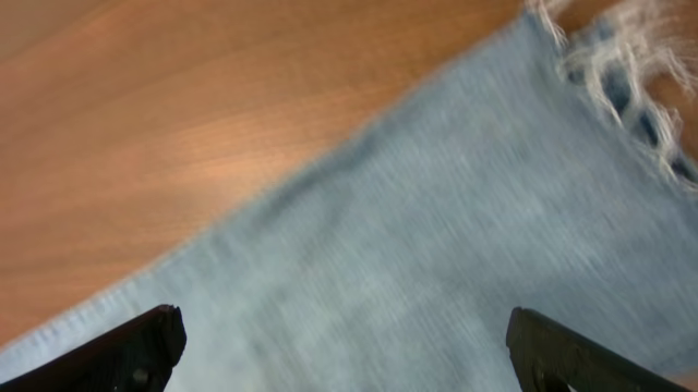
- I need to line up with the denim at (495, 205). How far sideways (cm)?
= right by 6.5
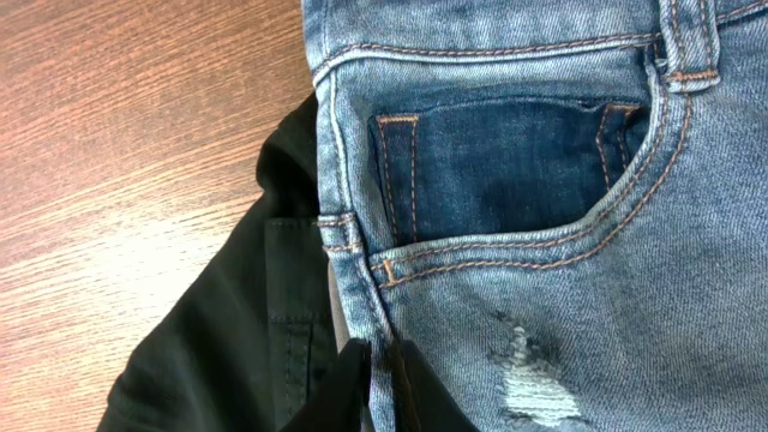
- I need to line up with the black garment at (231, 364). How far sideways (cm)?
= left by 5.9
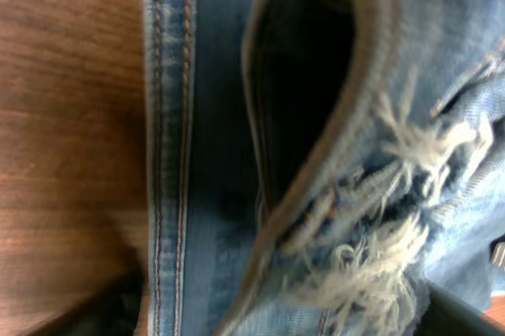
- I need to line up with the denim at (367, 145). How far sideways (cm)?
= right by 3.2
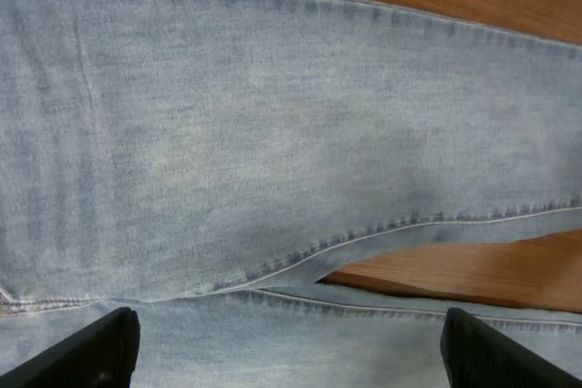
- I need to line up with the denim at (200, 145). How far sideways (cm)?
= left by 6.5
